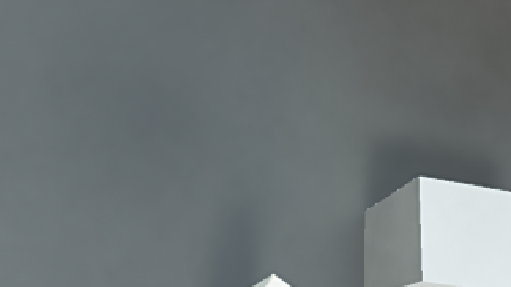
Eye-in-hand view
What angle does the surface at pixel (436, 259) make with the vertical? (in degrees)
90
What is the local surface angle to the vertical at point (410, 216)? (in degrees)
0
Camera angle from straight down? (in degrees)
27
